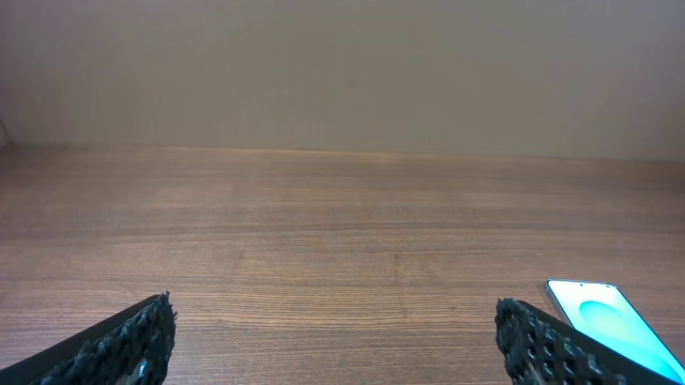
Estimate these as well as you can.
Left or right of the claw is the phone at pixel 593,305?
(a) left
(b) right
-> b
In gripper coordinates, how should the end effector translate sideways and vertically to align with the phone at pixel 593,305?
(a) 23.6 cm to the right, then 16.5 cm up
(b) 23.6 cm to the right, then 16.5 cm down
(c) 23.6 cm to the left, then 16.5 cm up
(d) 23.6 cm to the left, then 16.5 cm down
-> b
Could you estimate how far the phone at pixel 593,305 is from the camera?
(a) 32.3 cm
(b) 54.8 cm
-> a
